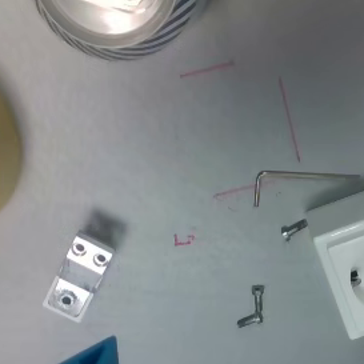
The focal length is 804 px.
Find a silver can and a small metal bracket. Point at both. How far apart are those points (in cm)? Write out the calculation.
Silver can: at (117, 6), depth ≈ 34.5 cm
Small metal bracket: at (81, 275), depth ≈ 43.6 cm
Difference in the image plane ≈ 11.8 cm
Depth difference = 43.6 - 34.5 = 9.1 cm
Straight-line distance = √(difference in the image plane² + depth difference²) = √(11.8² + 9.1²) = 14.9 cm
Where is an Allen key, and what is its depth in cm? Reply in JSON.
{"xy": [304, 175], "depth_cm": 43.9}
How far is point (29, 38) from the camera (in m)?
0.408
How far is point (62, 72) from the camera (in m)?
0.415
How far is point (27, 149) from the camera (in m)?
0.432
